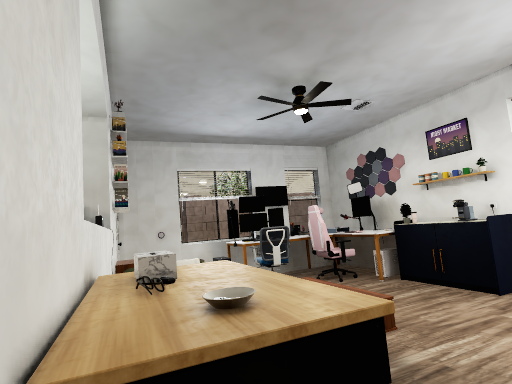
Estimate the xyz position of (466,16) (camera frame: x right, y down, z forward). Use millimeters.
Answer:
(1895, -1580, 2730)

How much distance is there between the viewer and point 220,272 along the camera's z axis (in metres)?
1.078

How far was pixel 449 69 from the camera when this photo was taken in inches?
147.30

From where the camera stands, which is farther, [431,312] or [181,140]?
[181,140]

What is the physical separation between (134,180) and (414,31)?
468.5 centimetres

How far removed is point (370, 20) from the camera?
2675 mm

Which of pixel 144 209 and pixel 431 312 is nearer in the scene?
pixel 431 312

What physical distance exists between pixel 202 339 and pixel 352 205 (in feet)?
19.284

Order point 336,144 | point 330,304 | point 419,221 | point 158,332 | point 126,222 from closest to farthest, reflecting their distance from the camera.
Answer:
1. point 158,332
2. point 330,304
3. point 419,221
4. point 126,222
5. point 336,144

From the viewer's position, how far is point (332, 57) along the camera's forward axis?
127.46 inches

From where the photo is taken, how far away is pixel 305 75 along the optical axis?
358.9 cm

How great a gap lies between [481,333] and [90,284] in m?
2.941

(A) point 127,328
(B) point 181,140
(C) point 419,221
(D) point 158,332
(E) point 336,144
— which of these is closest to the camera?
(D) point 158,332

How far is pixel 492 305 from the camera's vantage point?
10.389ft

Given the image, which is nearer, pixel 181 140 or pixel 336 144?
pixel 181 140

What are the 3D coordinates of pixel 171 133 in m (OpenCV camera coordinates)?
(-1.478, -1.023, 5.305)

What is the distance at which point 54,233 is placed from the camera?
1.883ft

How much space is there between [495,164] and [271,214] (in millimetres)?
3470

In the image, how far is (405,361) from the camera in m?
2.130

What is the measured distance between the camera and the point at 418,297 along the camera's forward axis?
12.089 ft

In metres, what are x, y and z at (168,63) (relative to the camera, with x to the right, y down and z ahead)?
(-0.892, -1.310, 3.092)

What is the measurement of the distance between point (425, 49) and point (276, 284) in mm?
3484

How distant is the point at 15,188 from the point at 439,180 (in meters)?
5.058
